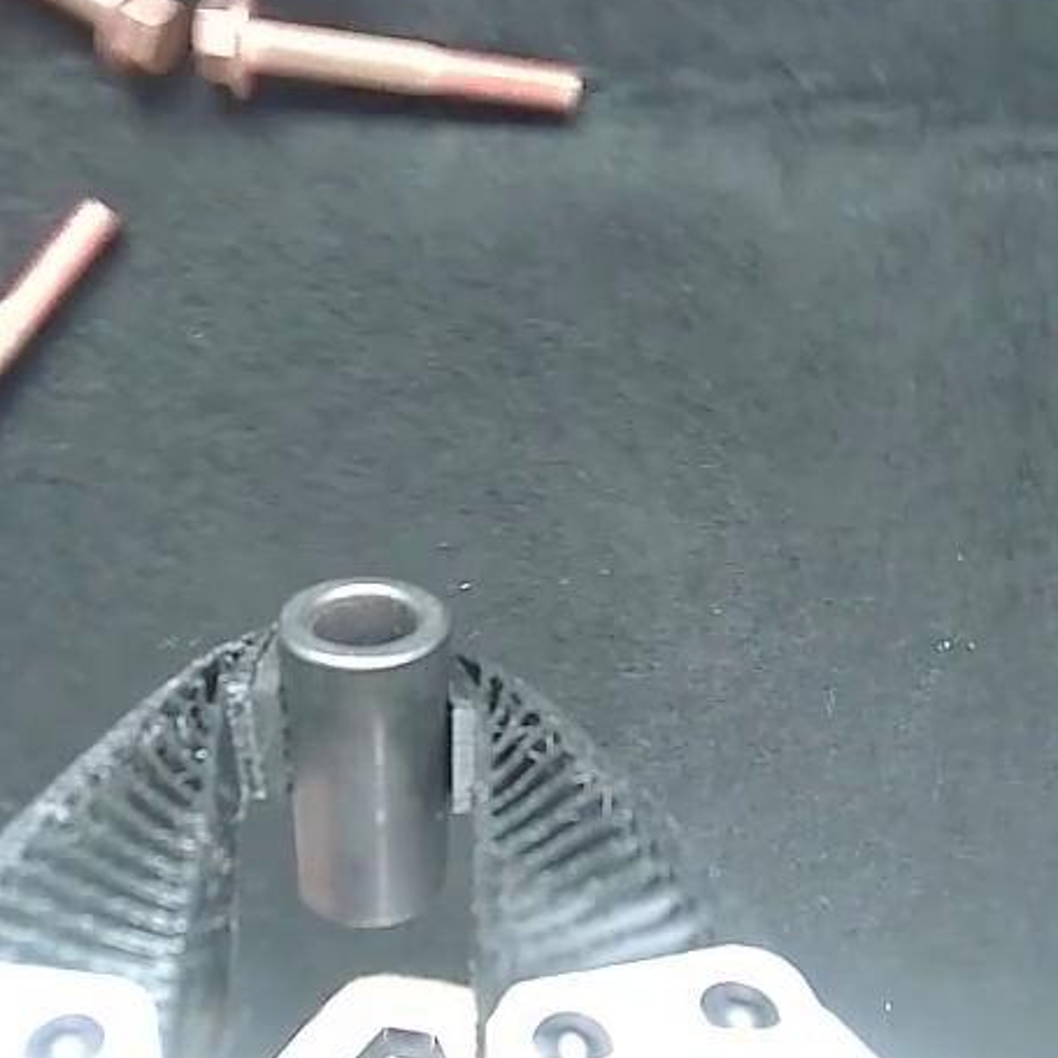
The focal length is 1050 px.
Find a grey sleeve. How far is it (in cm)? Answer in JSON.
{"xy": [368, 745], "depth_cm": 12.1}
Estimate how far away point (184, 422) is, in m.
0.233
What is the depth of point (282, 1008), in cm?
25.7
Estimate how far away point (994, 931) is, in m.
0.245
